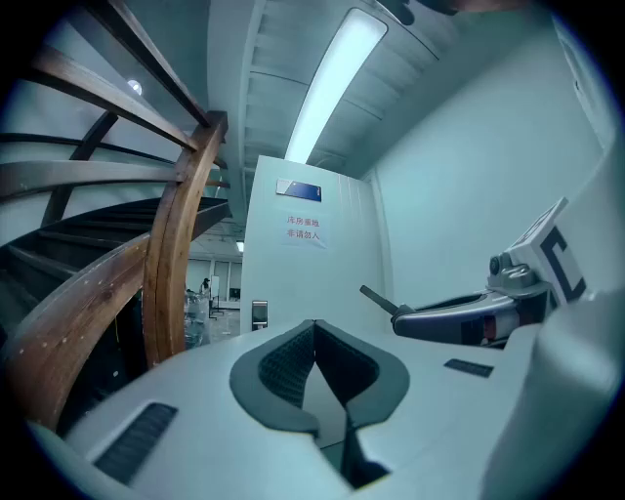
Q: In this picture, how far from the camera is point (243, 132)?
a. 107.3 centimetres b. 75.2 centimetres
A: a
Q: Tell me the distance between point (209, 157) and point (243, 132).
a. 111.0 centimetres b. 336.0 centimetres c. 193.1 centimetres d. 63.8 centimetres
A: d
Q: the camera and point (405, 175) less than 130 centimetres apart?
a. Yes b. No
A: a
Q: Estimate the true distance between point (405, 175) and point (274, 242).
a. 42.5 centimetres b. 91.8 centimetres
A: b
Q: Which one is farther, camera-wise: point (433, 174) or point (297, 132)?
a. point (297, 132) b. point (433, 174)
A: a
Q: What depth does the camera see point (274, 242) at?
a. 228.5 centimetres b. 75.2 centimetres c. 131.1 centimetres
A: b
Q: please estimate depth for point (345, 228)
a. 396.8 centimetres b. 92.4 centimetres c. 191.5 centimetres d. 44.6 centimetres
A: b
Q: how far away is point (209, 157) from the camera in this shot
a. 32.1 centimetres b. 14.6 centimetres c. 70.6 centimetres
A: c
